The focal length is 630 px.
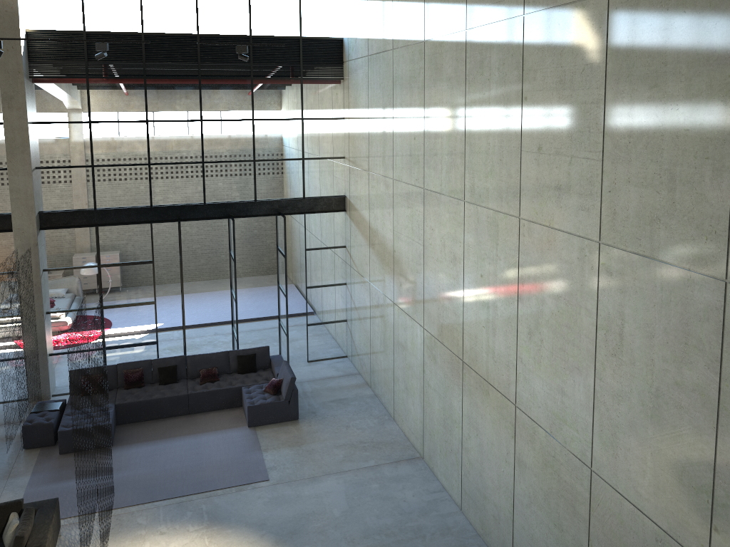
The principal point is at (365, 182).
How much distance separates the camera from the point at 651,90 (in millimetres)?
5177

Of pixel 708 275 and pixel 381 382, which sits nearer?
pixel 708 275

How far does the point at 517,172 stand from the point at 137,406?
8640 mm

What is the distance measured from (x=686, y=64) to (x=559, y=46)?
1681 millimetres

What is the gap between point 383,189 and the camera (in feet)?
38.6

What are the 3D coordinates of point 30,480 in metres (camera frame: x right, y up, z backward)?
(-5.31, -4.74, -9.92)

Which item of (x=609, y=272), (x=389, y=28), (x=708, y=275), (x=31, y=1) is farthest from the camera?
(x=31, y=1)

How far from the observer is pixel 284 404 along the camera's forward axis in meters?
11.7

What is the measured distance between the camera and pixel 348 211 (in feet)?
46.1

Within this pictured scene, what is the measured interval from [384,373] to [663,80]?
8.67 m

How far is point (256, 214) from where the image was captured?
13715 millimetres

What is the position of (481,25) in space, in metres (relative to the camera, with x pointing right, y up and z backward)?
(1.47, 1.97, -7.89)

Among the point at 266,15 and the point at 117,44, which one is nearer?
the point at 117,44

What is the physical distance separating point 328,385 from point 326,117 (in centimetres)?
581

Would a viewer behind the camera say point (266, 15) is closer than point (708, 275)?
No

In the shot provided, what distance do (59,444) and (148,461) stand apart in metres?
1.62

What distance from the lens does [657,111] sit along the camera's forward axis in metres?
5.13

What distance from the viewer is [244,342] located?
1568cm

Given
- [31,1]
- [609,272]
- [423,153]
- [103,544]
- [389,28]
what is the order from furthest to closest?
[31,1]
[389,28]
[423,153]
[103,544]
[609,272]

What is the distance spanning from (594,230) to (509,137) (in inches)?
70.0

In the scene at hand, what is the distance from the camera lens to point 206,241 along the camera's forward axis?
21.3 m

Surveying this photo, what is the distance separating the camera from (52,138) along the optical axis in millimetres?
12331

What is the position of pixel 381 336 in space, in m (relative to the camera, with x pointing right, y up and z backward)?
(0.31, -3.03, -12.26)
